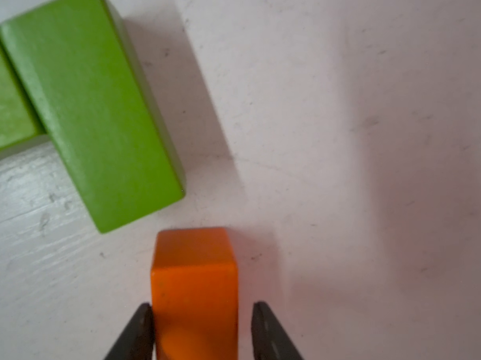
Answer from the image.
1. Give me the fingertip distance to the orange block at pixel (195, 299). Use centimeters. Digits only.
1.5
